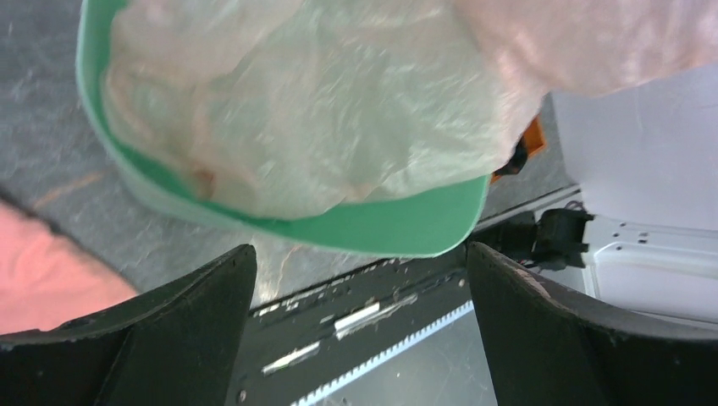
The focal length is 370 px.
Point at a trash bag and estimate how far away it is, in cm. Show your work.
Pixel: (312, 105)
Opposite edges: (105, 109), (537, 109)
Span in the image = 537 − 105 = 432 px
Physical span ≈ 22.9 cm
Depth = focal length × physical span ÷ span in the image = 370 × 22.9 ÷ 432 = 19.6 cm
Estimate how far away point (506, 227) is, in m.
0.62
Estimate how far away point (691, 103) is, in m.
0.63
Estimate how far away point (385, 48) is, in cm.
20.6
